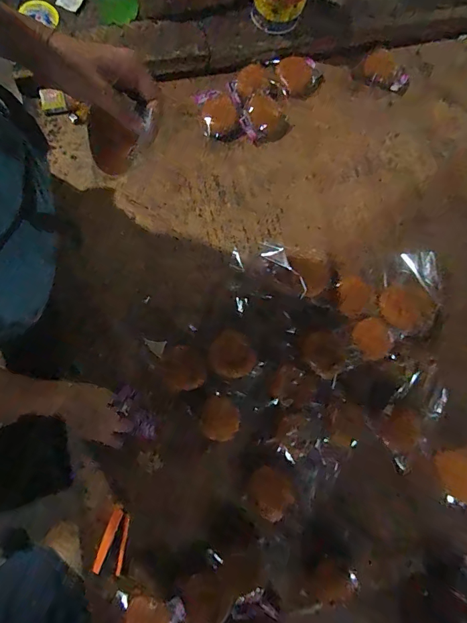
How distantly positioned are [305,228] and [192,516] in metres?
0.586

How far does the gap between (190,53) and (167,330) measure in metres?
0.616

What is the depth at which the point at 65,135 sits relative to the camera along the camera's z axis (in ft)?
2.603

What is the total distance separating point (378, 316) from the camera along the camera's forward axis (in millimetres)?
827

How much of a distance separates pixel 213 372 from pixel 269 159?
0.469 m

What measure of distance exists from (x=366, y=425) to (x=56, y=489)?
1.901 feet

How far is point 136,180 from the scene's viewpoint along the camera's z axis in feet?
2.612

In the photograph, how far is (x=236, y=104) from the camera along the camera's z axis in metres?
0.837

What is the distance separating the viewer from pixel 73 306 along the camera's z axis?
724mm

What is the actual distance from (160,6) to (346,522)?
3.575 feet

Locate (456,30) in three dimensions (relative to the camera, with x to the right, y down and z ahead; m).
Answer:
(0.536, -0.687, 0.974)

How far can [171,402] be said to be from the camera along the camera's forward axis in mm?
746

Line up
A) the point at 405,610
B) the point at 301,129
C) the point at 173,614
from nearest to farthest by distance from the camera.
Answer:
1. the point at 173,614
2. the point at 405,610
3. the point at 301,129

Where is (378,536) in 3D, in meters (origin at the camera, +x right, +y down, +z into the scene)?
(0.244, 0.384, 0.800)

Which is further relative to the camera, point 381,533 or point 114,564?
point 381,533

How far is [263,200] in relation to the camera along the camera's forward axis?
0.851m

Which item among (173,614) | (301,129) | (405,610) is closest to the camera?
(173,614)

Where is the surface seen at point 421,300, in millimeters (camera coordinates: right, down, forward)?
(362, -31, 849)

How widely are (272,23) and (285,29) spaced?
0.102 feet

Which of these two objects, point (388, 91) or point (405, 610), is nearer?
point (405, 610)

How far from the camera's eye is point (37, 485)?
715mm

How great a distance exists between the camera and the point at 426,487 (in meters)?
0.814
